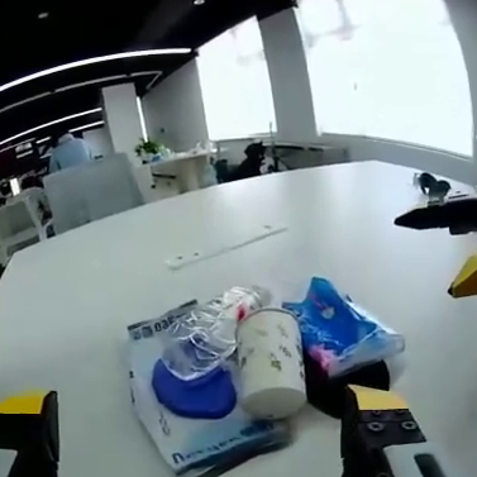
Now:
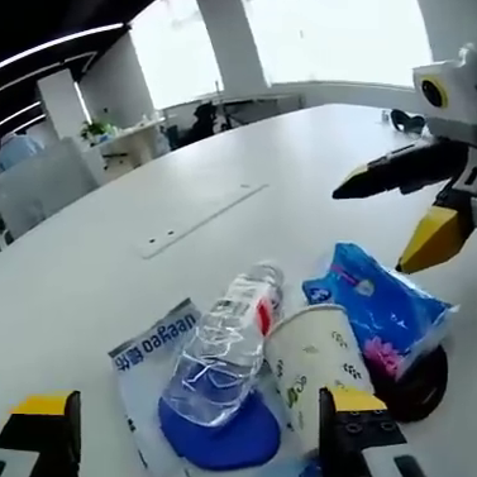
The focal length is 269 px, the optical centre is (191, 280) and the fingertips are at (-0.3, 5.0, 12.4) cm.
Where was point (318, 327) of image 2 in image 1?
[269, 320]
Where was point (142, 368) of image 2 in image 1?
[150, 341]
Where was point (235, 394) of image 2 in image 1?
[209, 363]
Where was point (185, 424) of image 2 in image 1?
[169, 378]
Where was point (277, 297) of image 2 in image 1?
[257, 306]
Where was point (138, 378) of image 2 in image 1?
[145, 347]
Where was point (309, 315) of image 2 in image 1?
[265, 313]
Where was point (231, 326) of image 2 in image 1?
[216, 316]
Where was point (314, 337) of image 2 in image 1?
[264, 325]
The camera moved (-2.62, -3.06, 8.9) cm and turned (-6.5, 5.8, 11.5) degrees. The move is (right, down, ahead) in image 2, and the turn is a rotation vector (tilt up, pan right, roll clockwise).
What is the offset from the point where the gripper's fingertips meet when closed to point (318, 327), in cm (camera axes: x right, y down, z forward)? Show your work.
In image 1: (269, 320)
Lens distortion: too large to triangulate
Estimated depth ~ 14.5 cm
Right of the camera ~ 7.5 cm
Down from the camera ~ 2.8 cm
From the fingertips = (right, down, depth) - fingertips = (7.5, 2.8, 14.5) - (-0.3, 5.0, 12.4) = (7.8, -2.2, 2.1) cm
Would closing now pinch that exact spot? no
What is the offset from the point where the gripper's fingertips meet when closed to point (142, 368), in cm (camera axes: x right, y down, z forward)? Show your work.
In image 1: (150, 341)
Lens distortion: small
With the camera's turn undone = (150, 341) rotated by (6.5, -5.8, -11.5) degrees = (133, 320)
Parallax in y = 320 - 368 = -48 px
Pixels from centre = 320 - 280 = 40 px
Depth = (focal length * move down - pixels from centre * move ahead) / parallax = (269 * (-3.06) - 40 * 8.9) / (-48) = (-823.14 - 356) / (-48) = -1179.14 / (-48) = 24.6 cm
Right of the camera ~ -4.7 cm
Down from the camera ~ 8.5 cm
From the fingertips = (right, down, depth) - fingertips = (-4.7, 8.5, 24.6) - (-0.3, 5.0, 12.4) = (-4.4, 3.5, 12.2) cm
Would closing now pinch that exact spot? no
